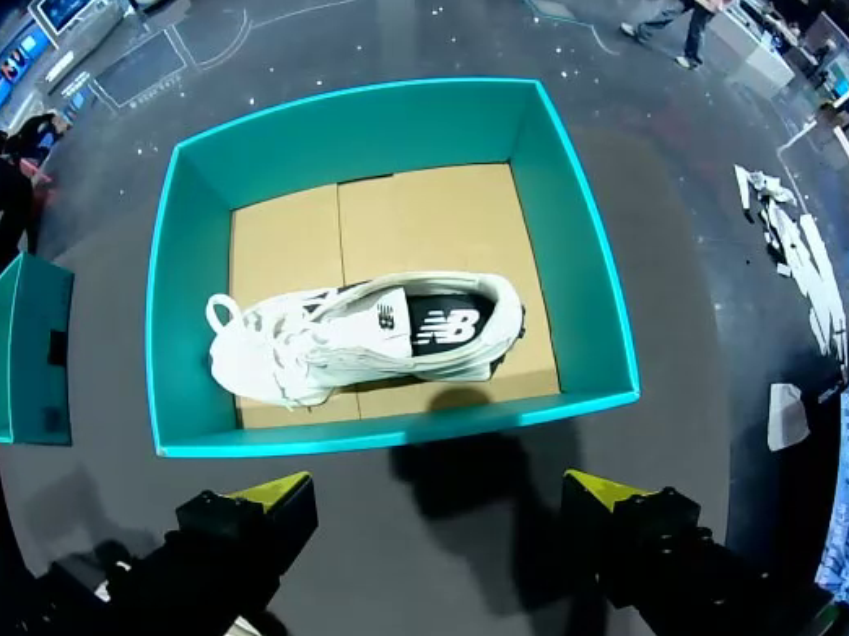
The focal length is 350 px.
### To pick up the white shoe @ x=366, y=332, how wide is it across? In centimetres, please.
7.5 cm.

### Camera distance of the white shoe @ x=366, y=332? In centimetres, please.
25.0 cm.

